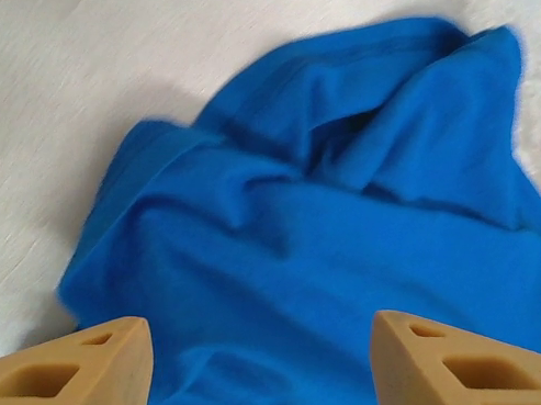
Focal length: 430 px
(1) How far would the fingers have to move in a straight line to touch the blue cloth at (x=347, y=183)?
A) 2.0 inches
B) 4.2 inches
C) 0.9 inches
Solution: B
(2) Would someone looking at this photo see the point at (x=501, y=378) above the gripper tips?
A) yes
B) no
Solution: B
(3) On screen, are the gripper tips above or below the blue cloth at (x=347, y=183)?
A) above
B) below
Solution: B
